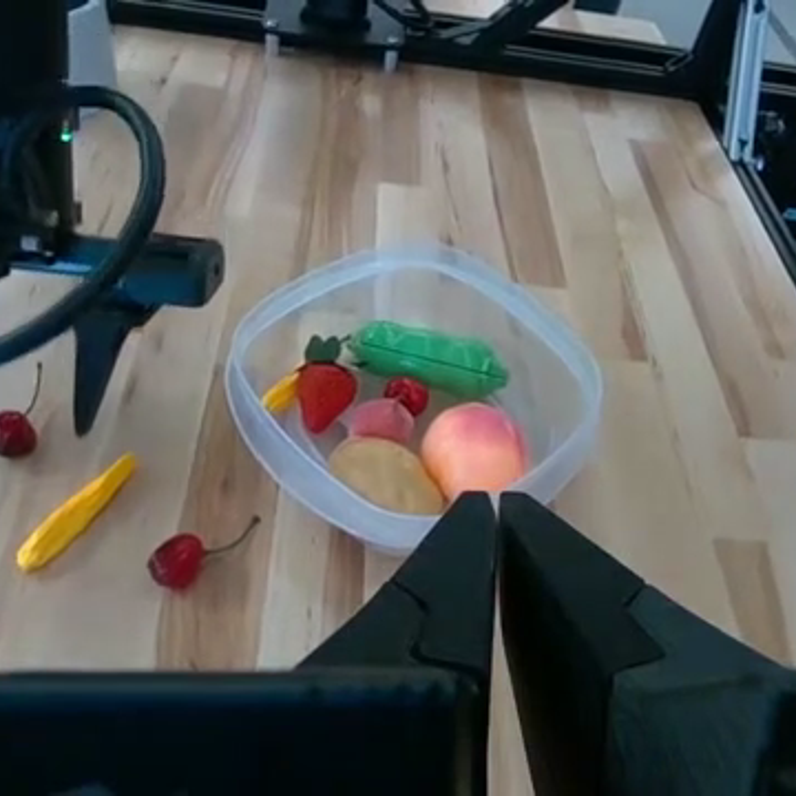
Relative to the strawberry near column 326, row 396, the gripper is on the right.
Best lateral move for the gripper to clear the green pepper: right.
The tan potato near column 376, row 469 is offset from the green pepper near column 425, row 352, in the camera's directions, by 2.1 cm left, 5.8 cm down and 6.1 cm back.
